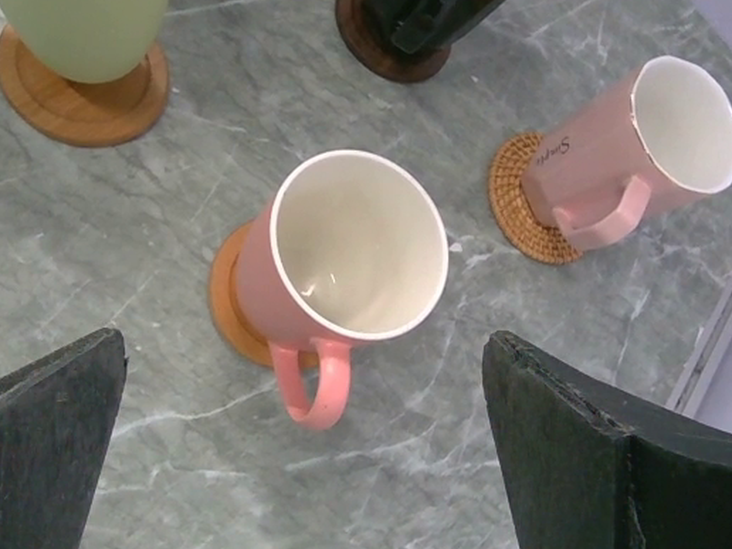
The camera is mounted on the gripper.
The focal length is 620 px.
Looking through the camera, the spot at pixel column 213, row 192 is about 35 cm away.
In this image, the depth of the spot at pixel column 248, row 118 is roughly 37 cm.
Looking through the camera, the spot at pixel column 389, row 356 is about 37 cm away.
